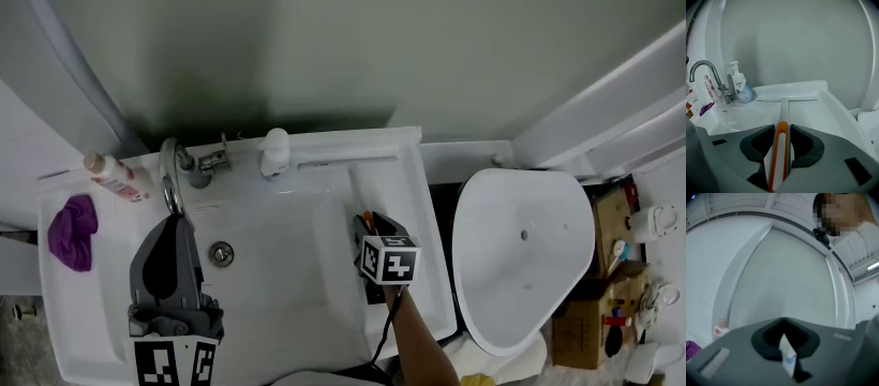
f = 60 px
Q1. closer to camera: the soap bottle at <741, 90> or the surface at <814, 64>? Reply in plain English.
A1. Looks like the soap bottle at <741, 90>.

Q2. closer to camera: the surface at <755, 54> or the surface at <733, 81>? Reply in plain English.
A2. Looks like the surface at <733, 81>.

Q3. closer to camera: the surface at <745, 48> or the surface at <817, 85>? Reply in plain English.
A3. Looks like the surface at <817, 85>.

